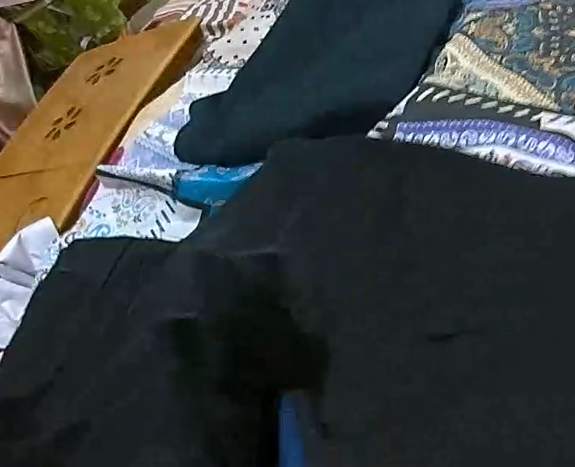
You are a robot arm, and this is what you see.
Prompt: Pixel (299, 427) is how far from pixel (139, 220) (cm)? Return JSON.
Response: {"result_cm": 36.9}

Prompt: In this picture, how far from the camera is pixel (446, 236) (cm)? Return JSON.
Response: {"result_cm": 18.5}

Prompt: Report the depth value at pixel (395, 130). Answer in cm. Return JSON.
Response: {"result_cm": 27.7}

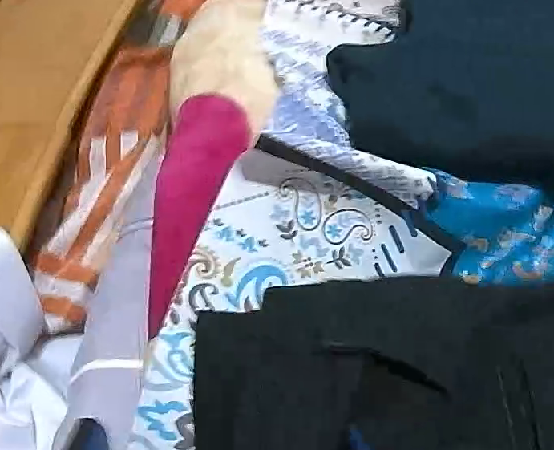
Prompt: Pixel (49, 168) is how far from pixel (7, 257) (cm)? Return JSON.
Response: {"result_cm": 7.7}

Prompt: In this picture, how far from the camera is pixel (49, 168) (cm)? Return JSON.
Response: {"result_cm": 28.0}

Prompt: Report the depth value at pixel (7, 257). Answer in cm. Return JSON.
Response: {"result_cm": 22.2}

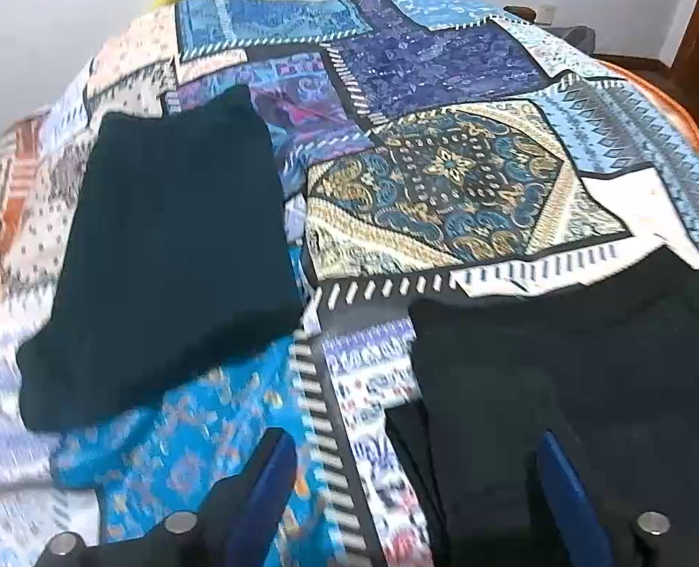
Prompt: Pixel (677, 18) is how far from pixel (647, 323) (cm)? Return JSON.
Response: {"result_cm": 241.9}

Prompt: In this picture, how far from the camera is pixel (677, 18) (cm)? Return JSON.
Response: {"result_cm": 146.9}

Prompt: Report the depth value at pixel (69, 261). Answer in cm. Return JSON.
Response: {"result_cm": 33.1}

